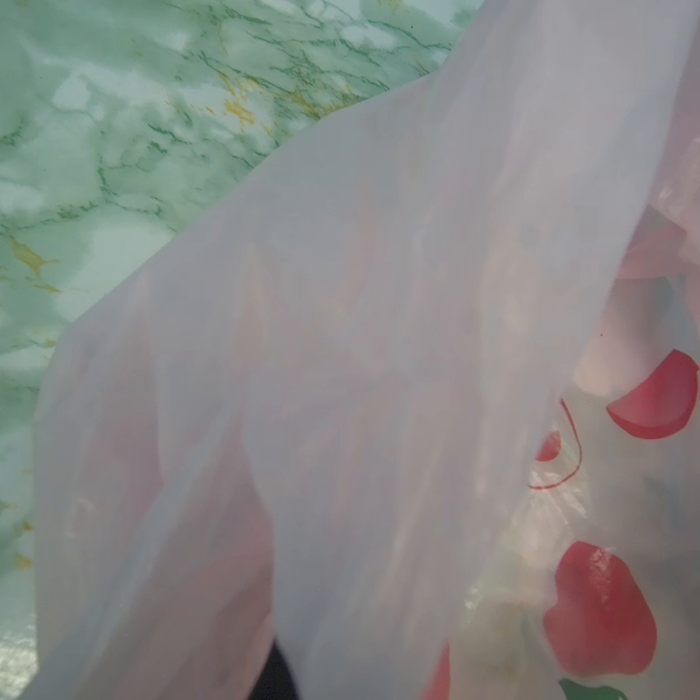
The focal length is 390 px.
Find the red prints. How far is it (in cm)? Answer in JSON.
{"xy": [602, 612], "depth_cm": 17.4}
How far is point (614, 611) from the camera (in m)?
0.18
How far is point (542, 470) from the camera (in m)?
0.18
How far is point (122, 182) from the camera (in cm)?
14.4
